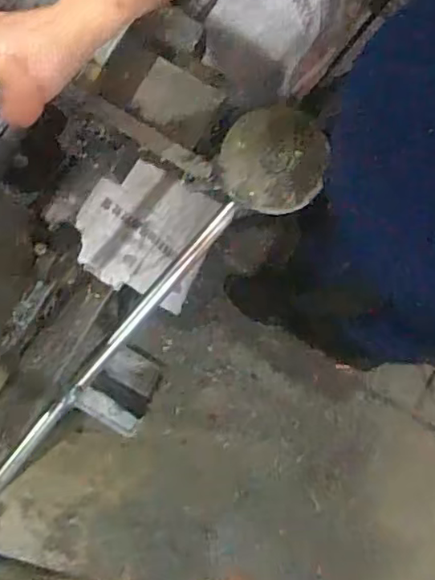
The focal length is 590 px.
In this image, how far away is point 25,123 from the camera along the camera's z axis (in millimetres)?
430

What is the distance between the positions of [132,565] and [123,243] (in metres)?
1.015

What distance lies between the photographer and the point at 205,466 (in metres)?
1.471

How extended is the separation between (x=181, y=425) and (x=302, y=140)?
1.008 meters

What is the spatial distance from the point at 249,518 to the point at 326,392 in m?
0.342

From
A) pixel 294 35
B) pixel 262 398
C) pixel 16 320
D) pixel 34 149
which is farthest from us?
pixel 262 398

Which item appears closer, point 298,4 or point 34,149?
point 34,149

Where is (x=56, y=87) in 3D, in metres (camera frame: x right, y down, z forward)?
(-0.122, -0.153, 0.420)

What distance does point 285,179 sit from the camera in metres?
0.532

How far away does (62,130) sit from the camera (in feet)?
1.764

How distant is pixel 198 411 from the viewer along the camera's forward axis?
56.40 inches

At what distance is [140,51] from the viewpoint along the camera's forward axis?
0.555 metres

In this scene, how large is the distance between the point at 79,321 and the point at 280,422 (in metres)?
0.857

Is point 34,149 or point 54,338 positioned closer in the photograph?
point 34,149

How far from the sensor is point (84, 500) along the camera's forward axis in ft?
4.679

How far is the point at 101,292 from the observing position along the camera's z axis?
71.8cm

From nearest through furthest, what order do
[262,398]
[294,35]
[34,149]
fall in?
[34,149]
[294,35]
[262,398]

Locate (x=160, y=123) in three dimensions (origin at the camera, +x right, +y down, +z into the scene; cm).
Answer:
(-5.4, -16.0, 53.8)

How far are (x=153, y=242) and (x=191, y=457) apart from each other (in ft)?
2.826

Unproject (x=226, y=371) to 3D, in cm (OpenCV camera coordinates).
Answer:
(2.0, 17.5, 142.2)

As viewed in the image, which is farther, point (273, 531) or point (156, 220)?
point (273, 531)

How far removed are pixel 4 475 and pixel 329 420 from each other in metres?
1.024

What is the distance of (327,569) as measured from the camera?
1521 mm
